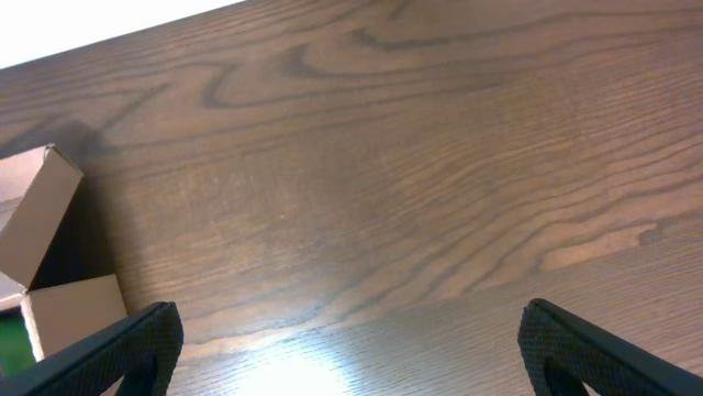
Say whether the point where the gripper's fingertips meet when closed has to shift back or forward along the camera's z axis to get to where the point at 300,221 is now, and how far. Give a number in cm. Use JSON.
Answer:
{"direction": "forward", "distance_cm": 26.5}

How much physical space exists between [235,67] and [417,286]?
29.2cm

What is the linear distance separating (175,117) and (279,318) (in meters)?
0.233

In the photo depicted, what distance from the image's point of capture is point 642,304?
1.130 feet

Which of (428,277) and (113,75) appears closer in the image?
(428,277)

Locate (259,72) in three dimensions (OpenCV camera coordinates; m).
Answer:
(-0.092, -0.129, 0.370)

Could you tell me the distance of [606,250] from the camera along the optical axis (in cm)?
34.9

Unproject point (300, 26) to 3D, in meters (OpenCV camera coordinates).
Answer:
(-0.050, -0.177, 0.371)

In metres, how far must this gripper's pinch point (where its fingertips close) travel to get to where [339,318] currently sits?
0.272

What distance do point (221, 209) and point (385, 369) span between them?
0.228 meters

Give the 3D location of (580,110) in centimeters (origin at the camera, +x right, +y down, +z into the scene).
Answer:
(23.5, -8.7, 35.7)

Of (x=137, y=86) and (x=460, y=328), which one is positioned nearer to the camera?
(x=460, y=328)

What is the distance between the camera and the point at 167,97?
1.219 feet

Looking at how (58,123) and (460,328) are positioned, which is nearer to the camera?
(460,328)

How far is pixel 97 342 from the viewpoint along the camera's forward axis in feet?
0.226

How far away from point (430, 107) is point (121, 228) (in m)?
0.340

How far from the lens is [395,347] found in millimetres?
349

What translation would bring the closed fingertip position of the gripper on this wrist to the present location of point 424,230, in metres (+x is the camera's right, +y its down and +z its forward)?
(0.076, -0.001, 0.260)

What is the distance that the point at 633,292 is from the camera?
345 millimetres

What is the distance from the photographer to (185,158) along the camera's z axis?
1.205ft

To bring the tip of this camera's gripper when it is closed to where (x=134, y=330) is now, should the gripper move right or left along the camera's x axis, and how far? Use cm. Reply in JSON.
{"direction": "left", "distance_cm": 4.6}

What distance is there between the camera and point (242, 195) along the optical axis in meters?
0.363

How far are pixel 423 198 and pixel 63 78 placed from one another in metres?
0.401

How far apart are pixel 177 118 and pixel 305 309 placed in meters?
0.237

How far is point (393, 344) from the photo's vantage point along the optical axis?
1.147 feet
